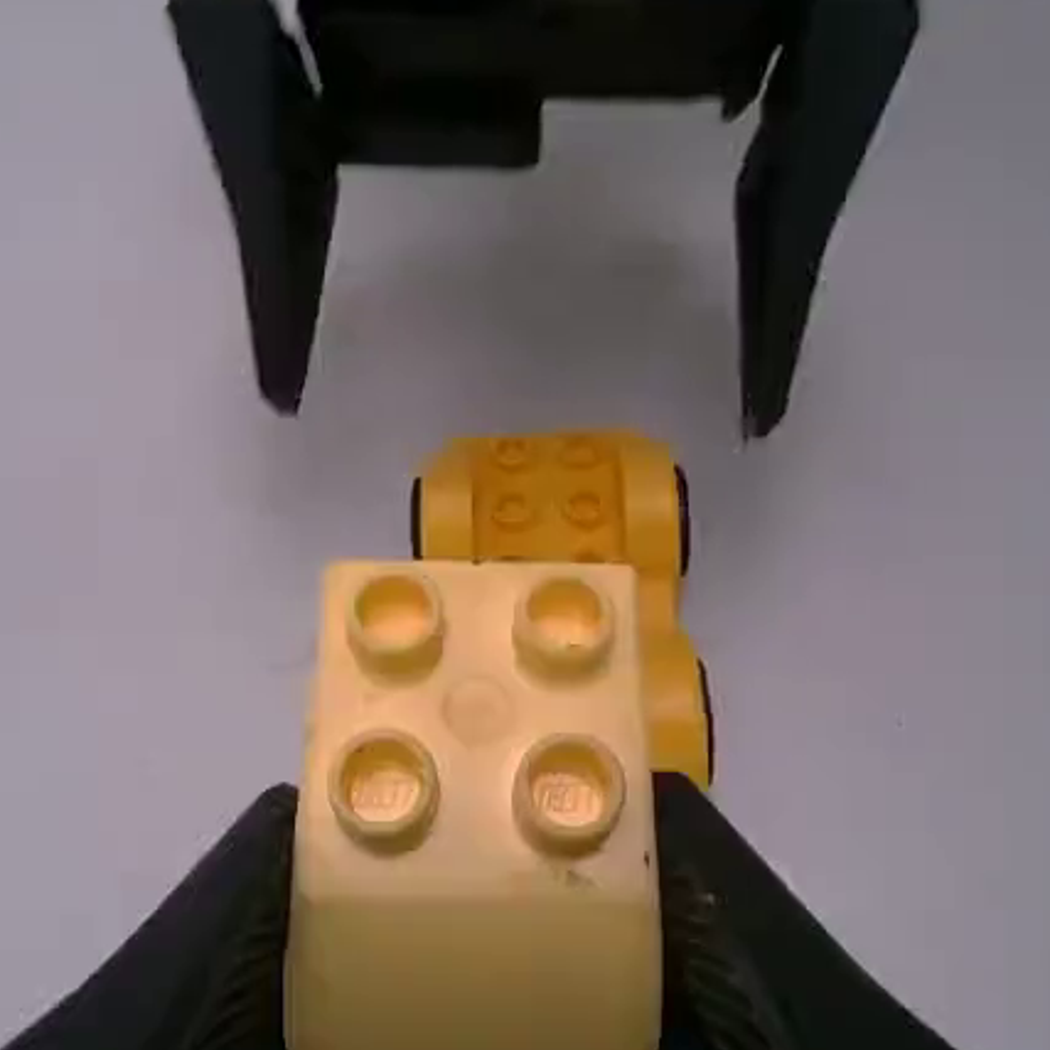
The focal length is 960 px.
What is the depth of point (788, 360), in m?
0.180
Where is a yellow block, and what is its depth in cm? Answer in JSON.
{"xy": [478, 888], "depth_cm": 8.2}
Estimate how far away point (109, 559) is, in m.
0.244
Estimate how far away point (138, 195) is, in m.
0.330
